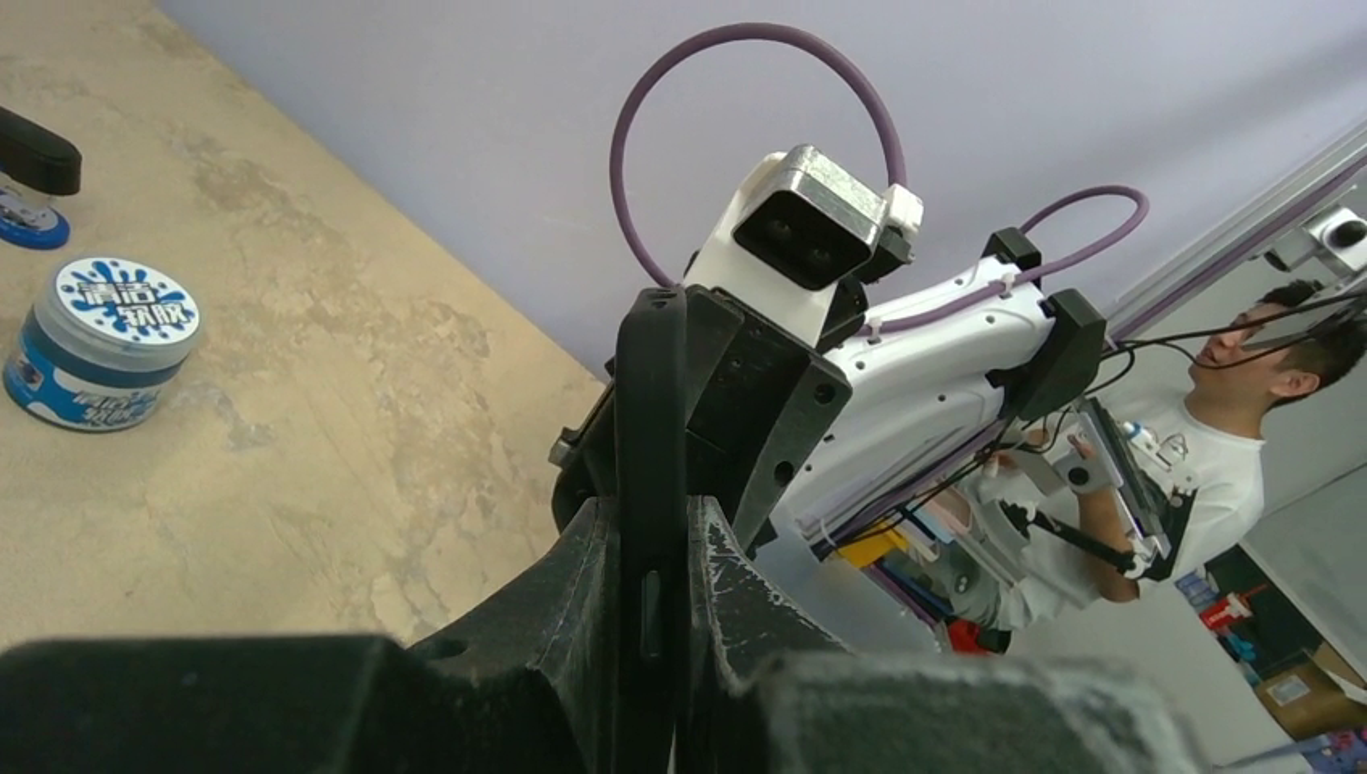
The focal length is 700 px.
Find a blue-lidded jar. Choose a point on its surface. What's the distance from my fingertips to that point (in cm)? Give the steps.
Where the fingertips would meet: at (657, 511), depth: about 14.8 cm
Blue-lidded jar: at (112, 326), depth: about 32.7 cm
Ahead = object depth - fingertip depth = 32.7 - 14.8 = 17.9 cm
Right of the fingertips: about -27.0 cm
Down from the fingertips: about -5.7 cm
Total distance = sqrt(ahead^2 + right^2 + down^2) = sqrt(17.9^2 + (-27.0)^2 + (-5.7)^2) = 32.9 cm
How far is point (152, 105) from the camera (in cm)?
54.5
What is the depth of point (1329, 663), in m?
2.348
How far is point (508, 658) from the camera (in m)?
0.067
